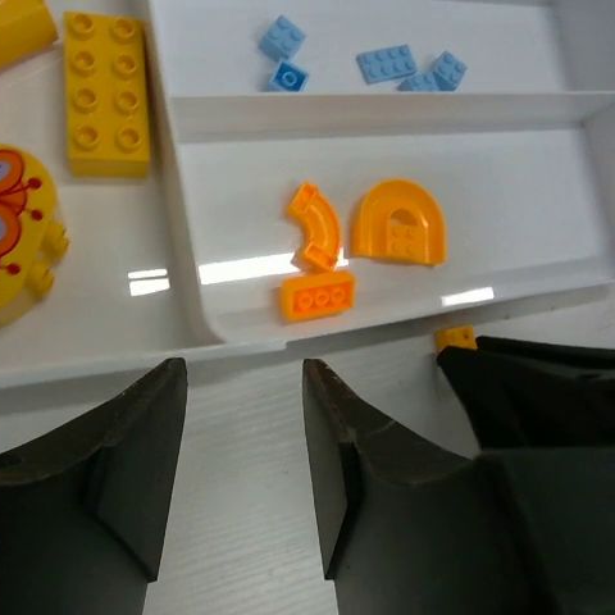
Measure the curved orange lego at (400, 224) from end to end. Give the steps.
True size: about 4.1 cm
Edges: (396, 261), (406, 180)
Apparent size = sqrt((406 - 396)^2 + (261 - 180)^2) = 82 px
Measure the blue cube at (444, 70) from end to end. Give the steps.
True size: about 1.7 cm
Edges: (434, 62), (459, 82)
Apparent size = sqrt((459 - 434)^2 + (82 - 62)^2) = 32 px
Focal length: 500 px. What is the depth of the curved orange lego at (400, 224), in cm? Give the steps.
Depth = focal length * true size / apparent size = 500 * 4.1 / 82 = 25.0 cm
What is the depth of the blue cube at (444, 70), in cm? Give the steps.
Depth = focal length * true size / apparent size = 500 * 1.7 / 32 = 26.6 cm
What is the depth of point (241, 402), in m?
0.222
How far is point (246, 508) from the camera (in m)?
0.216
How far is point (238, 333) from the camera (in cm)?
22.2
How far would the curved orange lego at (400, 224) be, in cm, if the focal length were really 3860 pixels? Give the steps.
Depth = focal length * true size / apparent size = 3860 * 4.1 / 82 = 193.0 cm
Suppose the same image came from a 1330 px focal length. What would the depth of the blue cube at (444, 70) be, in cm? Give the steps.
Depth = focal length * true size / apparent size = 1330 * 1.7 / 32 = 70.7 cm
